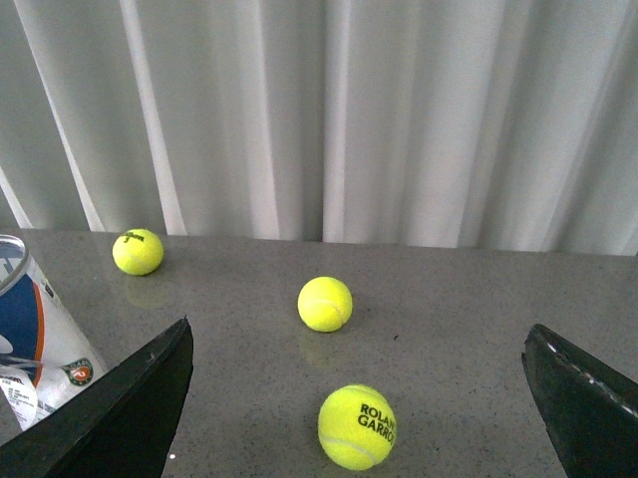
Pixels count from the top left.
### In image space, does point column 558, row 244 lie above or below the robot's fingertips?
above

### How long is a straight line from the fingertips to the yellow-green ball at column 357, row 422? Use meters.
0.25 meters

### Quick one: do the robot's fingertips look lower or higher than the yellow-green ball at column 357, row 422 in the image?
higher

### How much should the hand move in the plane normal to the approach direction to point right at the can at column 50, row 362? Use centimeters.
left: 19 centimeters; down: 13 centimeters

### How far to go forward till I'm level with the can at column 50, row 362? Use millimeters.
110 millimeters

